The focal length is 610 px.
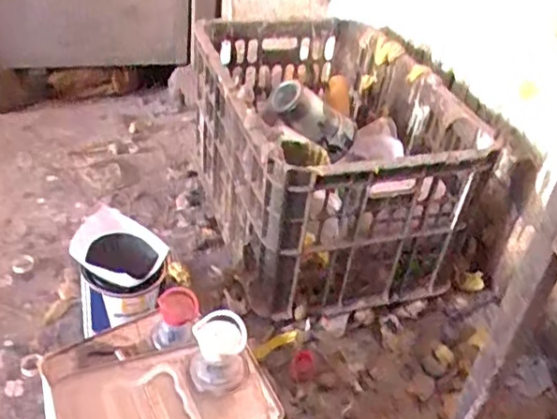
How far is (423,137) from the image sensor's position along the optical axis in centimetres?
101.3

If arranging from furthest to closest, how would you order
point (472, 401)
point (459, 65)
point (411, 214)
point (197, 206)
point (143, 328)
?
point (197, 206) → point (459, 65) → point (411, 214) → point (143, 328) → point (472, 401)

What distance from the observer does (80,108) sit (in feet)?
4.576

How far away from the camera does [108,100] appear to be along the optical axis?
1395mm

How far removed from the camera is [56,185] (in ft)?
3.596

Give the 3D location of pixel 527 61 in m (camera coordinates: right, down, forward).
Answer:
(0.353, -0.210, 0.879)

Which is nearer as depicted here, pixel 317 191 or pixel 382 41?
pixel 317 191

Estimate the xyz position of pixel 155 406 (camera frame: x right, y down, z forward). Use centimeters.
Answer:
(-9.9, 15.9, 49.3)

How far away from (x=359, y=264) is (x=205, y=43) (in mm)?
455

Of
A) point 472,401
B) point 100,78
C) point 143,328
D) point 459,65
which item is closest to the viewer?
point 472,401

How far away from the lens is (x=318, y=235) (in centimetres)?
83.0

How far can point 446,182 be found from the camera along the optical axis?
2.747 feet

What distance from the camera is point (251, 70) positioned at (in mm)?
1170

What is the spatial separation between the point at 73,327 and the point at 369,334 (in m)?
0.439

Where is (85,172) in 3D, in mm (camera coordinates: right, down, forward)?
(-375, -73, 1189)

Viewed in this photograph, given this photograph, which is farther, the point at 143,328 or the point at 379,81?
the point at 379,81

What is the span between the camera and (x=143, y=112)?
4.387ft

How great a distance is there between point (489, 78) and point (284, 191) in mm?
424

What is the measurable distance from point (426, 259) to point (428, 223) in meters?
0.076

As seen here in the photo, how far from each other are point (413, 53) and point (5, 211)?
0.741 m

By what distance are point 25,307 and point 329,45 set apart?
730 mm

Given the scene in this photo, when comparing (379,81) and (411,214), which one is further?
(379,81)

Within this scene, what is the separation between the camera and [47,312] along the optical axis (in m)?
0.873
